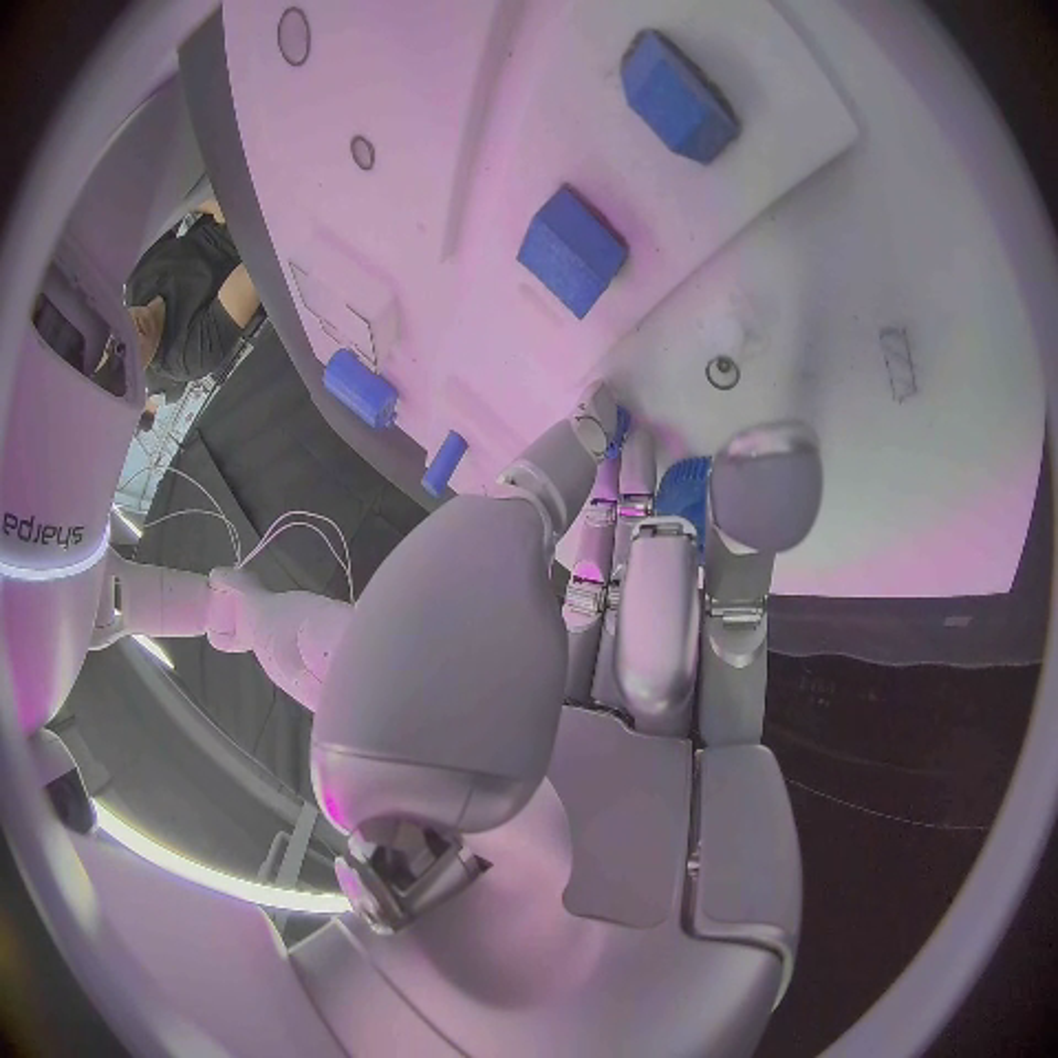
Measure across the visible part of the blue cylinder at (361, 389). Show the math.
Physical size ≈ 3.2 cm
Edge pixels: (347, 407), (375, 373)
Size in the image = √((375 − 347)² + (407 − 373)²) = 44 px
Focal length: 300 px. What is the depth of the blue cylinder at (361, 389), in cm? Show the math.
Distance from the camera = focal length × physical size / size in the image = 300 × 3.2 / 44 = 21.8 cm
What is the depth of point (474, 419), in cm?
18.0
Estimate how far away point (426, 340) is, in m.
0.15
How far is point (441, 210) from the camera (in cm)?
7.5
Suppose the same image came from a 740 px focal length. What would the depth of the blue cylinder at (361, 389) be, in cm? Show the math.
Distance from the camera = focal length × physical size / size in the image = 740 × 3.2 / 44 = 53.8 cm
